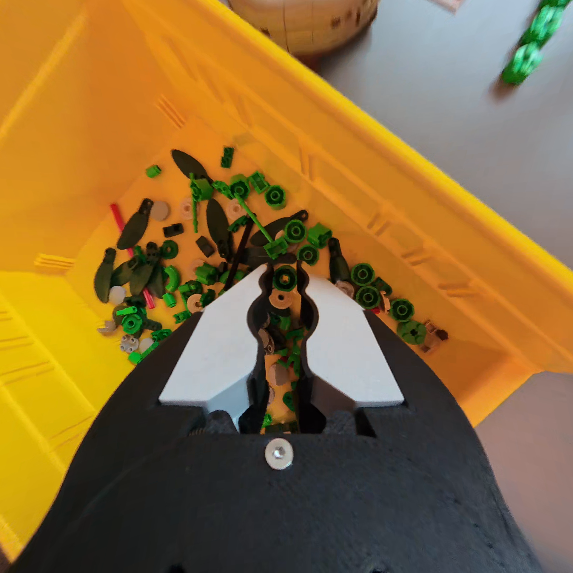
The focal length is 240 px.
Of the yellow bin at pixel <356, 130> and the surface at <169, 75>, the more remote from the camera is the surface at <169, 75>.
In this image, the depth of the green round brick at pixel <284, 278> is roughly 6 inches.
Looking through the camera, the surface at <9, 213> is about 6 inches away.
The z-distance from the camera to the surface at <7, 301> is 6 inches.
In camera coordinates, the surface at <386, 261> has a depth of 6 inches.
Comparing the surface at <57, 172> and the surface at <317, 381>, the smaller distance from the camera belongs to the surface at <317, 381>.
The camera sees the surface at <386, 116> at a depth of 7 inches.
